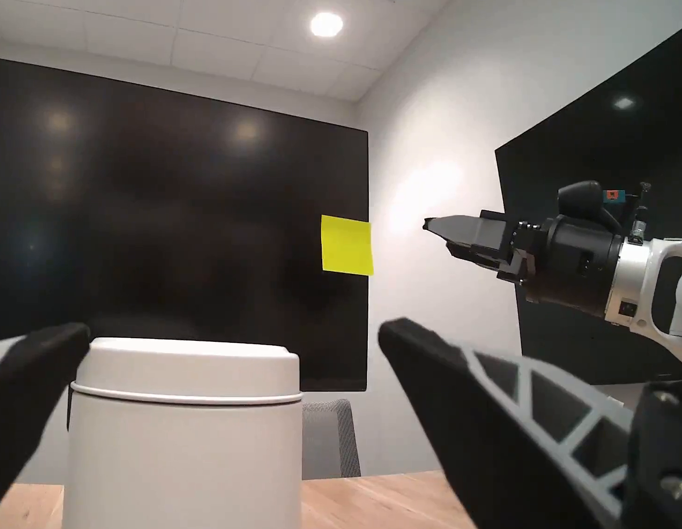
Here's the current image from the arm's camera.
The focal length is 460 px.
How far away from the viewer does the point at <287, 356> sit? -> 31.7 centimetres.
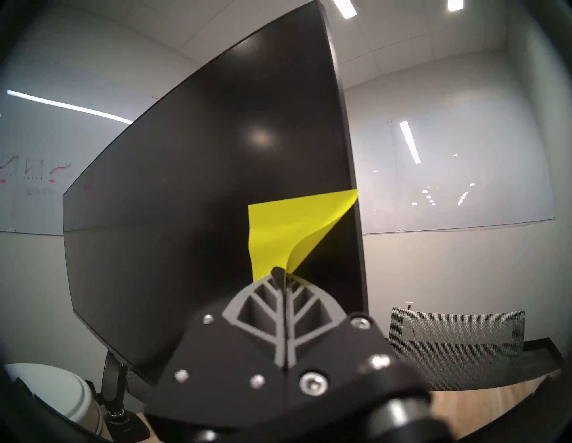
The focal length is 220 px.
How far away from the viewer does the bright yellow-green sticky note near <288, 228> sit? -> 13.3 centimetres.
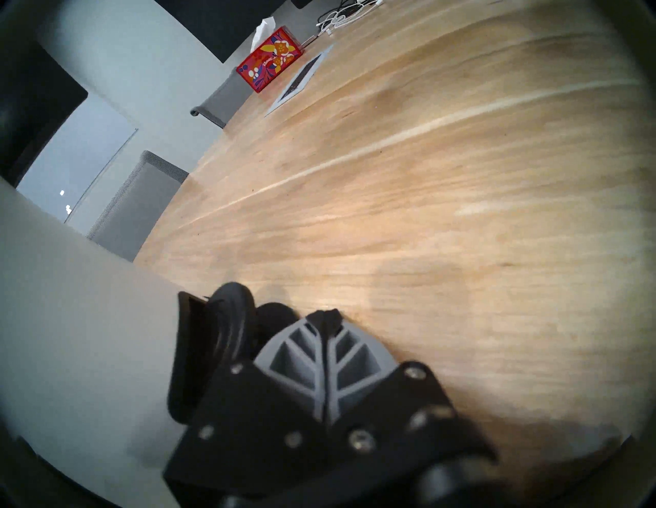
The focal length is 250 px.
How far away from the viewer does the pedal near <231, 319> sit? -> 10.9 centimetres.
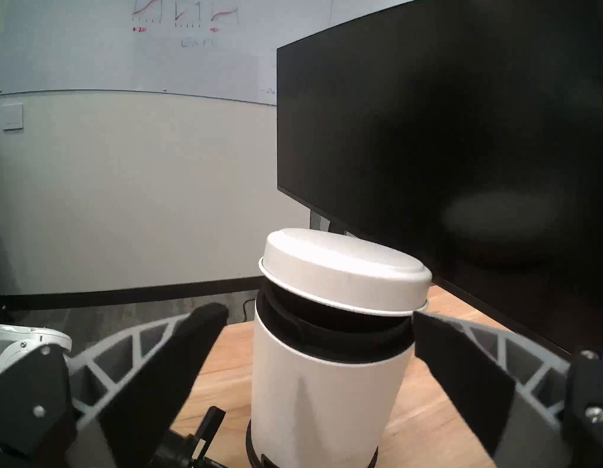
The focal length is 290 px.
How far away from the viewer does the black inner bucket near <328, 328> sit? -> 22.6 centimetres.
